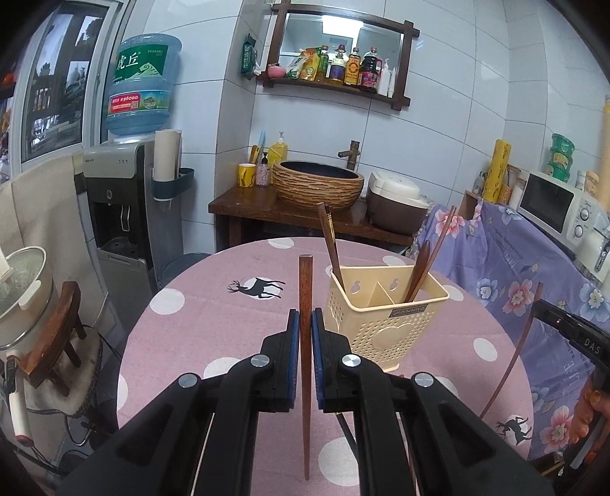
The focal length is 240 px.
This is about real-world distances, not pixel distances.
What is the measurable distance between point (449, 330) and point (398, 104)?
1063mm

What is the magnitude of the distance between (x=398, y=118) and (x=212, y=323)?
1.23 meters

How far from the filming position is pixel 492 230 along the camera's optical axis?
88.1 centimetres

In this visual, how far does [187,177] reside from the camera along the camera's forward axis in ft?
2.38

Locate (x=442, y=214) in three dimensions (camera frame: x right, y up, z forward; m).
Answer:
(0.555, 0.170, 0.822)

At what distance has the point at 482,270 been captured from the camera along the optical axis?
0.86 m

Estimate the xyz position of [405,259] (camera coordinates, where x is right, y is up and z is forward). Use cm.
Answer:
(29.7, -1.0, 65.4)

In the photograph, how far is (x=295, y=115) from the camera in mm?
1038

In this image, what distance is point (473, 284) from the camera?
798 mm

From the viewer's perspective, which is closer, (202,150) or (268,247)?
(268,247)

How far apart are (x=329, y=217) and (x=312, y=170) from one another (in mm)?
930

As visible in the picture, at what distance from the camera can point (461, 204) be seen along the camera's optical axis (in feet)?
3.89

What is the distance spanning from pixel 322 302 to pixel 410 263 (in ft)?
1.13

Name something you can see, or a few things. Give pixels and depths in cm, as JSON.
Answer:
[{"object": "perforated cream plastic caddy", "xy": [381, 321], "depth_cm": 22.8}]

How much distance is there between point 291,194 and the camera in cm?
85.2

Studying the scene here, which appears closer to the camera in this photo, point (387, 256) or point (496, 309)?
point (387, 256)

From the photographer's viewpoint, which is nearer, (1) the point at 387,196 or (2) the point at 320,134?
(1) the point at 387,196

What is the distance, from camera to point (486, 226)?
92.0 centimetres
